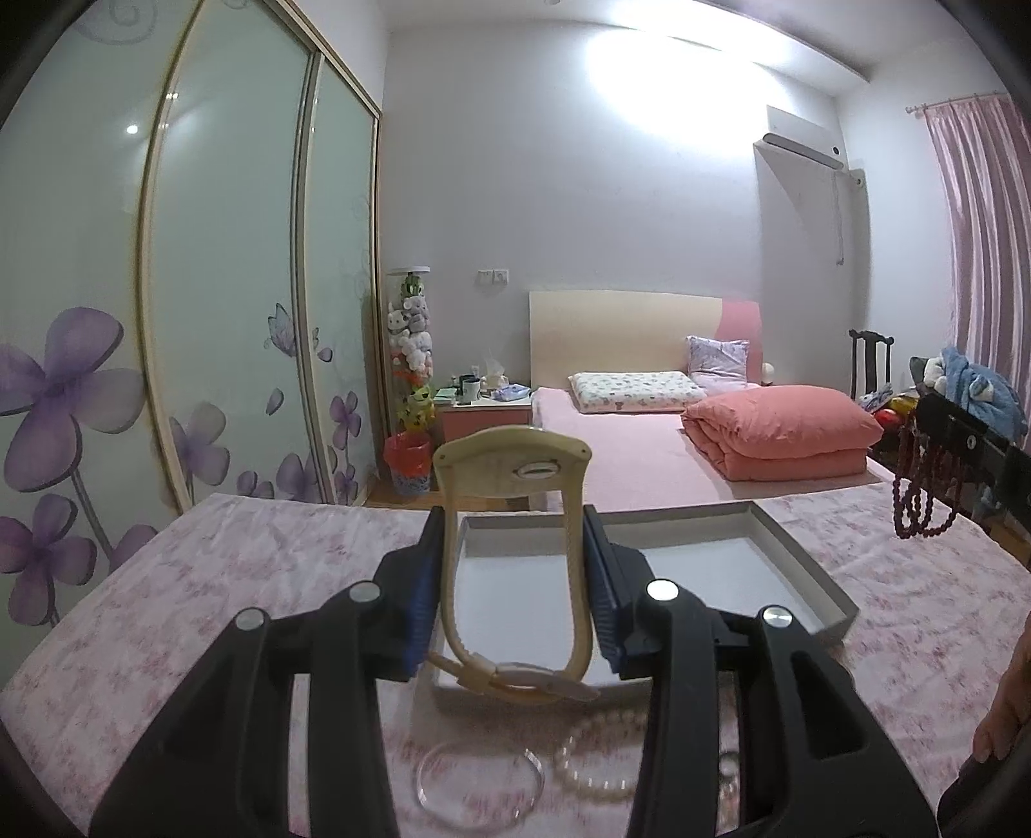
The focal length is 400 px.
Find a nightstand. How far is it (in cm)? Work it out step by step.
Pixel: (459, 420)
Endpoints: (440, 424), (532, 408)
Span in pixels = sqrt((532 - 440)^2 + (424 - 408)^2) = 93 px
Real span: about 47.4 cm
Distance from the camera = focal length * real span / span in pixels = 400 * 47.4 / 93 = 203.9 cm
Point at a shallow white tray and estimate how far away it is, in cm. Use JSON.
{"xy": [728, 554], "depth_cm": 34.9}
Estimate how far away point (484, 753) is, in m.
0.173
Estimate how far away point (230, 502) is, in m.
0.452
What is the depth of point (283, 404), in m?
1.262
